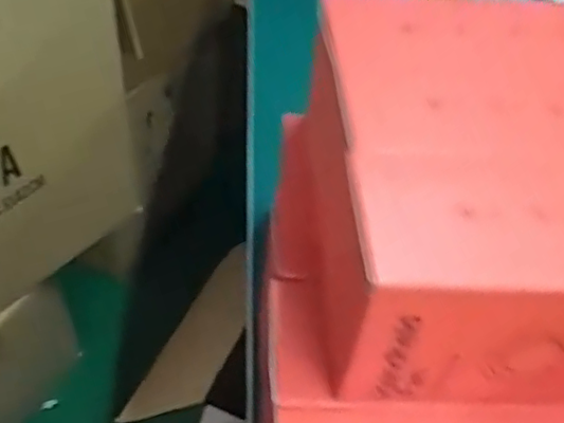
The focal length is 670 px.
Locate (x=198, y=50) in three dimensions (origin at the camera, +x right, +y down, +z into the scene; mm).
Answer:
(-153, -293, 1240)

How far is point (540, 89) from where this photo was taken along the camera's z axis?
335mm

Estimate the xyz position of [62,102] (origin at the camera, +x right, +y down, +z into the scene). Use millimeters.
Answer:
(-251, -125, 768)

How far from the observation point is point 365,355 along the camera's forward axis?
26.8 centimetres

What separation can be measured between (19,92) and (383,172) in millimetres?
548

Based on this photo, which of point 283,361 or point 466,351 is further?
point 283,361

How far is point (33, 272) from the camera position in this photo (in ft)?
2.854

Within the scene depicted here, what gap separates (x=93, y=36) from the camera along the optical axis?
2.548 feet

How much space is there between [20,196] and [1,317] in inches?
7.10

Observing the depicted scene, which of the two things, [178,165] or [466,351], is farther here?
[178,165]

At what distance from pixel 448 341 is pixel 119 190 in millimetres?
708

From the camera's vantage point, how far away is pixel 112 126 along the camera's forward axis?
842 millimetres

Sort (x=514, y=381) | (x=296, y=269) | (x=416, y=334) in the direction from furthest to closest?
(x=296, y=269) > (x=514, y=381) > (x=416, y=334)

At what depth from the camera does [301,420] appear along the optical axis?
11.24 inches

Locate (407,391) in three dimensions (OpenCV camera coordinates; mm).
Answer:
(55, 79, 291)

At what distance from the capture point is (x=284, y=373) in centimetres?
30.4

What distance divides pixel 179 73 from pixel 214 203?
1.094 ft

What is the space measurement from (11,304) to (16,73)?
32.8 centimetres

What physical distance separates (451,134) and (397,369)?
0.348 feet

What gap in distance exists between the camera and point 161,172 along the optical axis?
1.450 m

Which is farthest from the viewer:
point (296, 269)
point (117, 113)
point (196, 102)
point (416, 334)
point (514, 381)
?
point (196, 102)

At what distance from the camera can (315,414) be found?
287 millimetres

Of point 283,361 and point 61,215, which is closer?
point 283,361
